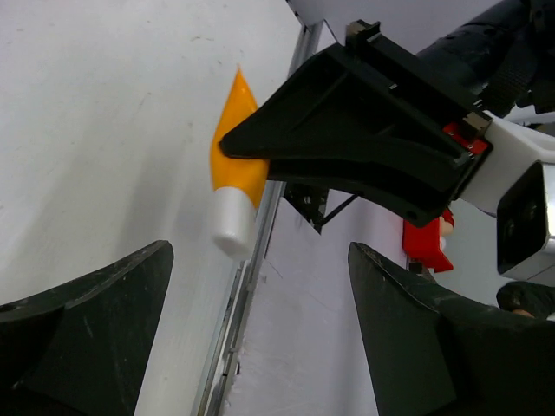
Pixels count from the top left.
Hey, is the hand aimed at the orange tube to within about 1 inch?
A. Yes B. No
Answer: A. Yes
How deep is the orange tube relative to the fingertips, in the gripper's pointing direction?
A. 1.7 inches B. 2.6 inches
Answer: A. 1.7 inches
